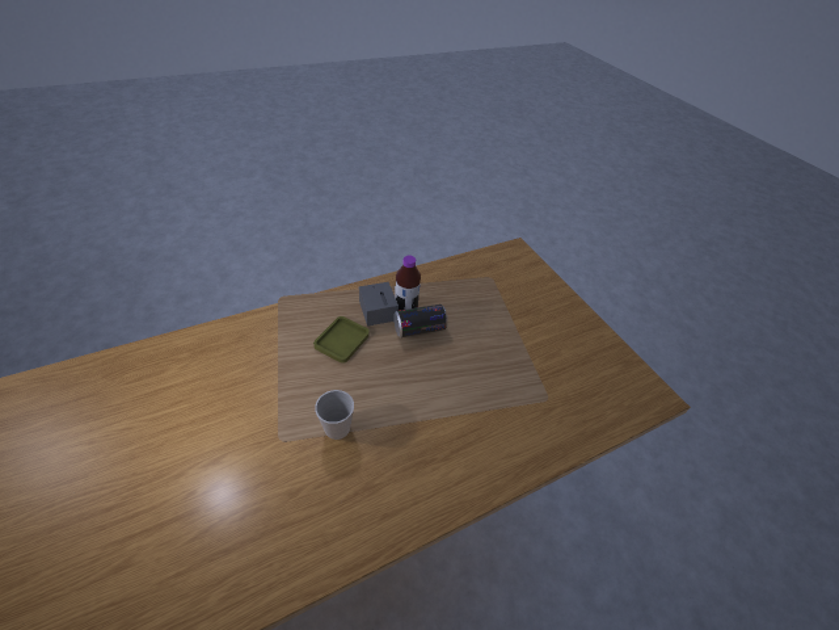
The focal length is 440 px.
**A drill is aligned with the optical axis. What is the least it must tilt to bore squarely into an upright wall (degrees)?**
47

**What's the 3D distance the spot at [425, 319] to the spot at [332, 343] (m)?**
0.231

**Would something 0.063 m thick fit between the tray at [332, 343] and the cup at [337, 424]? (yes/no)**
yes

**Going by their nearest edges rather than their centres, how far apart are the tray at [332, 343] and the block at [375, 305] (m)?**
0.015

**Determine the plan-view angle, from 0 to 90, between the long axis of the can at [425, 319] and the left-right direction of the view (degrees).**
17

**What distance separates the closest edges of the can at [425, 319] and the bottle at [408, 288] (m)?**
0.018

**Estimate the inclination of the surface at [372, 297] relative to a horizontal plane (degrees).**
1

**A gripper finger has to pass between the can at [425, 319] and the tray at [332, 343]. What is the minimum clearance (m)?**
0.066

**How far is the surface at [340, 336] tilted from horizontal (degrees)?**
0

